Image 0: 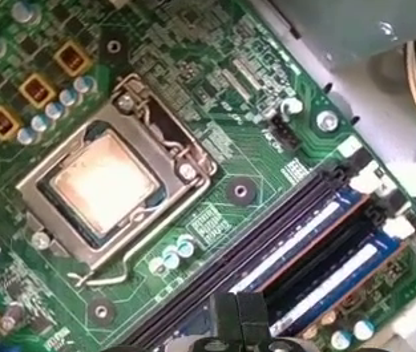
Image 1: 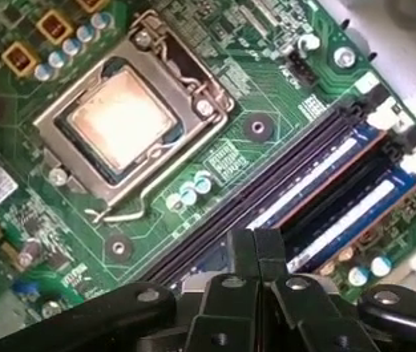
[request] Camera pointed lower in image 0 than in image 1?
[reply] no
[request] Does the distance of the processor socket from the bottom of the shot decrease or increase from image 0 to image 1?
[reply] increase
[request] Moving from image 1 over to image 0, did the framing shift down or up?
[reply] up
